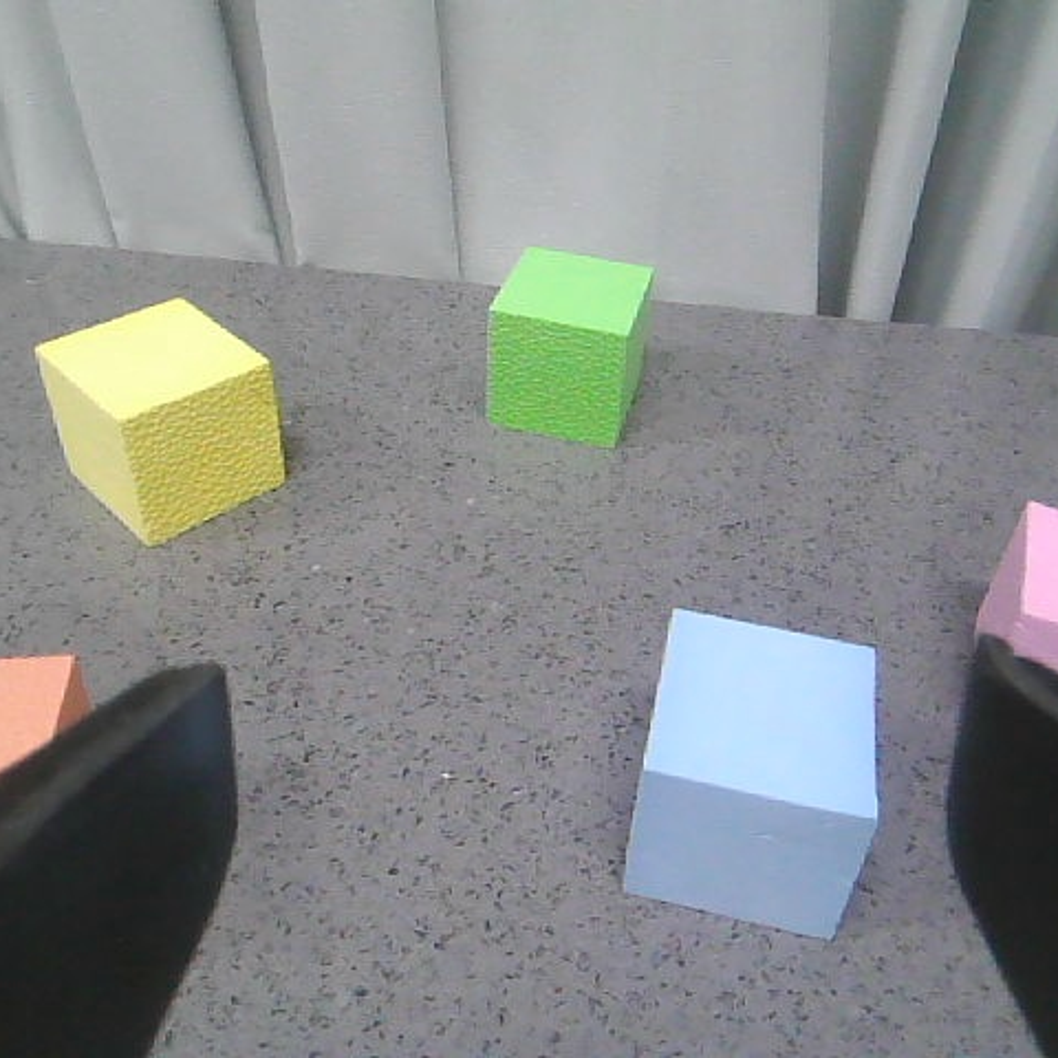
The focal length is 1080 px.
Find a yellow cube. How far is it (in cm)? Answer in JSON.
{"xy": [162, 397], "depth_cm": 38.6}
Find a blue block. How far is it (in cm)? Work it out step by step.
Pixel: (754, 805)
Edges: (736, 916), (790, 633)
Size in pixels = sqrt((790 - 736)**2 + (916 - 633)**2) = 288 px
Physical size ~ 8.2 cm
Distance = focal length * physical size / size in pixels = 1080 * 8.2 / 288 = 30.8 cm
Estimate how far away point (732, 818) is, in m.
0.286
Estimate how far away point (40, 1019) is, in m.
0.069
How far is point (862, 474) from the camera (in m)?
0.485
